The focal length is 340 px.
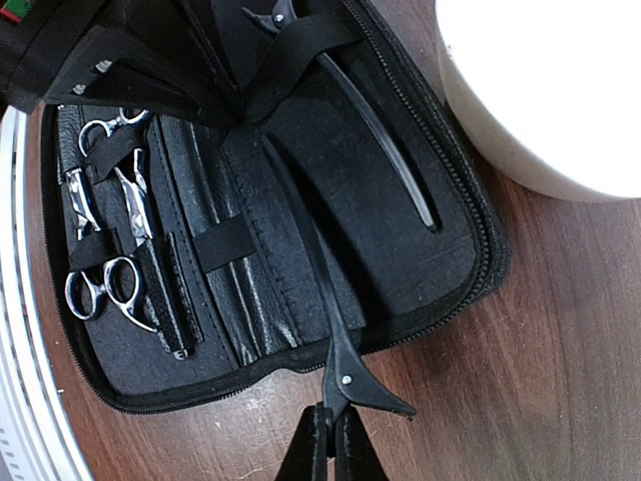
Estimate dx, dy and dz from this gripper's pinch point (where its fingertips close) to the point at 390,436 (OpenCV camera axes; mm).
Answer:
(28, 37, 45)

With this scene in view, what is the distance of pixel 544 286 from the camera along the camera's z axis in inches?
5.37

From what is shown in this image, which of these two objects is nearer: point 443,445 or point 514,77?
point 514,77

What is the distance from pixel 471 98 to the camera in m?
0.09

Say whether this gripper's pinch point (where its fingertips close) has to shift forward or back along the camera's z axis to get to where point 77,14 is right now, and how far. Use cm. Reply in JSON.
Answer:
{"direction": "back", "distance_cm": 4.3}

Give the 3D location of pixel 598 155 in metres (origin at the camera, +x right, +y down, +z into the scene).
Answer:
(0.084, -0.025, 0.079)

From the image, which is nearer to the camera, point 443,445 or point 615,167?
point 615,167

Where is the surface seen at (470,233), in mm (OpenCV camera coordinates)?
(44, -1, 98)

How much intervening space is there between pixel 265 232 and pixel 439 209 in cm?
7.5

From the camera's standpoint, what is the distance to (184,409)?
0.492ft

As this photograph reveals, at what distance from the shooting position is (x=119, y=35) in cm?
6.0

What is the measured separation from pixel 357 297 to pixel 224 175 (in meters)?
0.08

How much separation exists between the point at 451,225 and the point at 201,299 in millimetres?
111

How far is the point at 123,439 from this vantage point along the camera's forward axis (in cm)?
15.2

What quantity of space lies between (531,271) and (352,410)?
0.11 meters

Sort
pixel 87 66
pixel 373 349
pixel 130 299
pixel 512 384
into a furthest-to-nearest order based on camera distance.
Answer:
1. pixel 130 299
2. pixel 512 384
3. pixel 373 349
4. pixel 87 66

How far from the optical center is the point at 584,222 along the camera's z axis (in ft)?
0.45

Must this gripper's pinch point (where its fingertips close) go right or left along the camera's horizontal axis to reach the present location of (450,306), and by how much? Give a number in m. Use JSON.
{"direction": "right", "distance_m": 0.038}

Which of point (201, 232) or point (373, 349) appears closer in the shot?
point (373, 349)

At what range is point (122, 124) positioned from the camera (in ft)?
0.53

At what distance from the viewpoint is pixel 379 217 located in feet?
0.38

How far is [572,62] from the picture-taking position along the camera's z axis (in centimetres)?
8.3

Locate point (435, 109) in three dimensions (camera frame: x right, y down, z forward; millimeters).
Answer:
(36, -42, 101)

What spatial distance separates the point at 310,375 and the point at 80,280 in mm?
136

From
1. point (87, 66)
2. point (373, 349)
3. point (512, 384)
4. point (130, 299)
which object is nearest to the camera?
point (87, 66)

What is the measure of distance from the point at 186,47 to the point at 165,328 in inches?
4.81

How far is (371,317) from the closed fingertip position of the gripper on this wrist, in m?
0.04
